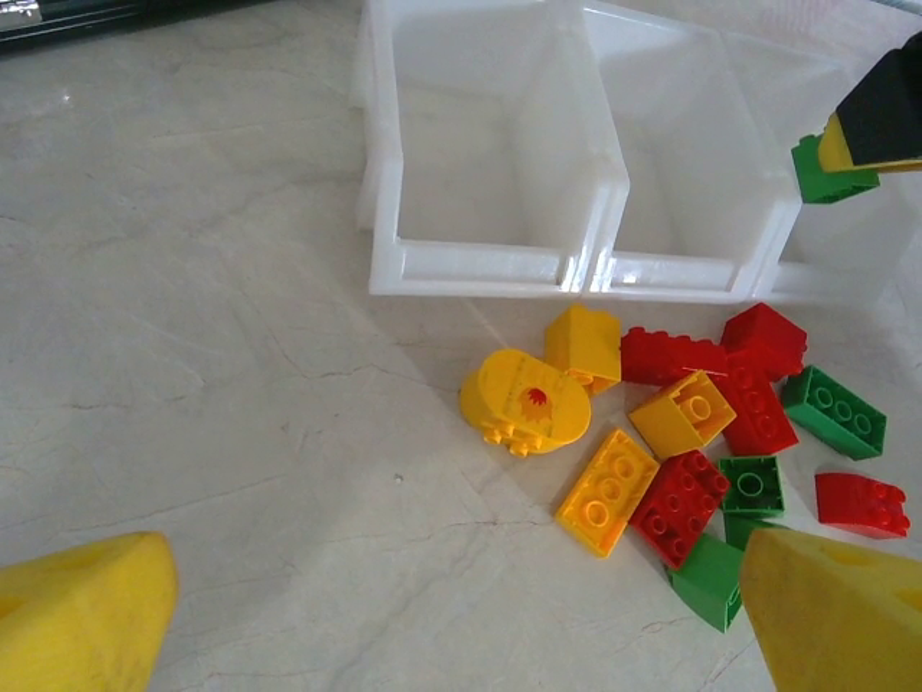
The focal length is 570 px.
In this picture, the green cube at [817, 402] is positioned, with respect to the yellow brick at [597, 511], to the right.
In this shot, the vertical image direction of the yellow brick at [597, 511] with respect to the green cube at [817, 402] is down.
